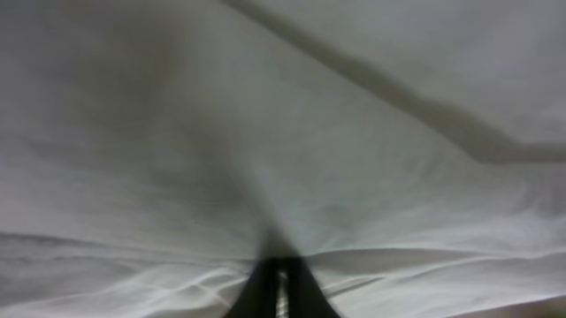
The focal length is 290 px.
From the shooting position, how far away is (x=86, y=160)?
66 millimetres

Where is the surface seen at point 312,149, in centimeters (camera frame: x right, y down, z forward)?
(0.7, -0.3, 7.3)

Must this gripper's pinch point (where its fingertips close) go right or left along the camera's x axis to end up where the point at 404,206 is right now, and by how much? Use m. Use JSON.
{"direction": "right", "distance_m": 0.040}

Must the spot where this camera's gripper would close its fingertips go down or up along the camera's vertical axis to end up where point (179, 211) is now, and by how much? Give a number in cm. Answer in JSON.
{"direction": "up", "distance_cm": 1.9}

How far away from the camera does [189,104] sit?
6.1cm

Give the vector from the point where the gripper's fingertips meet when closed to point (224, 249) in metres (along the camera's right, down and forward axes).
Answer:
(-0.020, -0.003, 0.002)

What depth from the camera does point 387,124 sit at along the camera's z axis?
0.07 metres

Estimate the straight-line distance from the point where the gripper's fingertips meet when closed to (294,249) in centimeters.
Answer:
0.9

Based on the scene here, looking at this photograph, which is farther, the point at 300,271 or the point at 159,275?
the point at 159,275

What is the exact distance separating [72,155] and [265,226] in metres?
0.06

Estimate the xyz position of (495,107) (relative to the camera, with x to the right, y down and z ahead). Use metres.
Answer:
(0.053, -0.013, 0.072)

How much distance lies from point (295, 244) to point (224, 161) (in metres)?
0.04

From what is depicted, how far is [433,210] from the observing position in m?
0.10

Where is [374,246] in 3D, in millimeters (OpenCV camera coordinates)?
(34, 33, 109)

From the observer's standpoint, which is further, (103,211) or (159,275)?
(159,275)

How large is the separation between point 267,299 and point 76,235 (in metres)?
0.06

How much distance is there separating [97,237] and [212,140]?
0.165ft

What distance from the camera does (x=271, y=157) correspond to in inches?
2.88

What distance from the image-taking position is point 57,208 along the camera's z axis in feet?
0.25

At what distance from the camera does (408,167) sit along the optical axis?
82mm

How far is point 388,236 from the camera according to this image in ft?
0.35

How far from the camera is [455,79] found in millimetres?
65

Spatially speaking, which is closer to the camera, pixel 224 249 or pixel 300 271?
pixel 300 271

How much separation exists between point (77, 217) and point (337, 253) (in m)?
0.09
